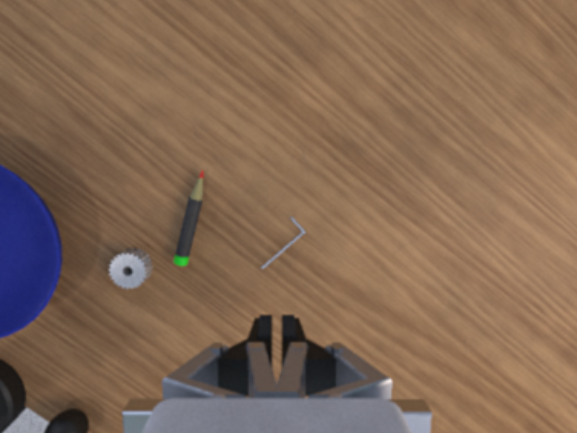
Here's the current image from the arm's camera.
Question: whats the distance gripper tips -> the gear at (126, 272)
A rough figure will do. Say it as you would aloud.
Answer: Twenty-two centimetres

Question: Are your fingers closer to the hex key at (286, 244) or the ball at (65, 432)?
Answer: The hex key

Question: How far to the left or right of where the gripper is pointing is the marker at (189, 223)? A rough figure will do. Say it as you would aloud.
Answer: Eight centimetres to the left

